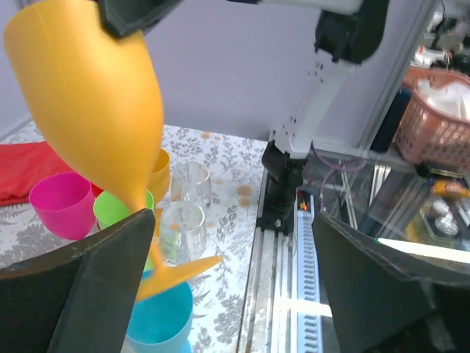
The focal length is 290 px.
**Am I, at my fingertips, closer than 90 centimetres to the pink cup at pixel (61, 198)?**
yes

